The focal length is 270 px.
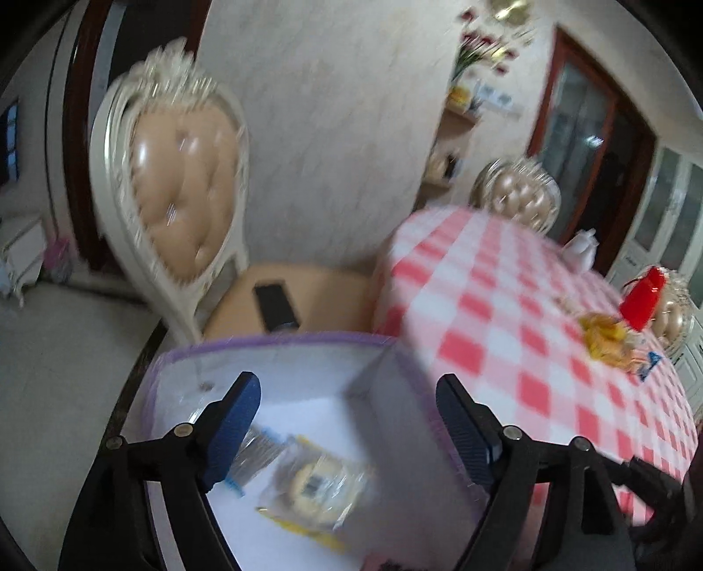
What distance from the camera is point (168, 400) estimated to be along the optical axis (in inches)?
8.09

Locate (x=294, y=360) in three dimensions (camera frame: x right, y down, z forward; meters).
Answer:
(-0.053, 0.059, 0.269)

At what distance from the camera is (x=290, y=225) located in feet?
3.693

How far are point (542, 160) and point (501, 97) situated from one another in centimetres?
58.0

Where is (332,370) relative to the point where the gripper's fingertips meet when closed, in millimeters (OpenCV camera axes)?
(-16, 40, 166)

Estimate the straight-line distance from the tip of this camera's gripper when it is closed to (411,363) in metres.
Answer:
0.157

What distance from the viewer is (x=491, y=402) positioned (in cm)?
23.2

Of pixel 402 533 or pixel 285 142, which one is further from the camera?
pixel 285 142

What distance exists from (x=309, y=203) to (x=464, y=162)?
2.920ft

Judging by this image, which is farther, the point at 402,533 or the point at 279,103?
the point at 279,103

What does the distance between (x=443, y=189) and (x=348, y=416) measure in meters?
1.362

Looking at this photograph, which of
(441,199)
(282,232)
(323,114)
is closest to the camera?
(323,114)

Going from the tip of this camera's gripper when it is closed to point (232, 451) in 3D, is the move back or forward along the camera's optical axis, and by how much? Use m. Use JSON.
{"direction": "back", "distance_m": 0.054}

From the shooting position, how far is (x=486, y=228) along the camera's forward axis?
0.711 metres

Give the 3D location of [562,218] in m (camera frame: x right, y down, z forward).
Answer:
(1.664, -0.656, 1.520)

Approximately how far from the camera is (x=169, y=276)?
0.404 meters

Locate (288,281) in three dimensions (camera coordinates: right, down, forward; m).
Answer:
(-0.154, -0.056, 0.699)

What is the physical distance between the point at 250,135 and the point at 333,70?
40.5cm

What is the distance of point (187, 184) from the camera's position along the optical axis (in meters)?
0.379

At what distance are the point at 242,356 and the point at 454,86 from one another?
1274mm

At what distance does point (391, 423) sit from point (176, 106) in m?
0.633

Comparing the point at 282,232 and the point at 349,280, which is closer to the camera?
the point at 349,280

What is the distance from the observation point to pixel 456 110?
2.910 ft

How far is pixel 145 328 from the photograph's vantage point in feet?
3.460

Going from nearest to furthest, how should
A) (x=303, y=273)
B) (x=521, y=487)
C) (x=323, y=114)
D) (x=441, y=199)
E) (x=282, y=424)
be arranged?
(x=521, y=487)
(x=282, y=424)
(x=303, y=273)
(x=323, y=114)
(x=441, y=199)

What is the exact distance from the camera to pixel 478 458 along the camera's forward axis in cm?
6.7

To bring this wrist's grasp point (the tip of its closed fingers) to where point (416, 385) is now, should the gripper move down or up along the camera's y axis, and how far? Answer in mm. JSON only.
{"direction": "down", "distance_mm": 45}
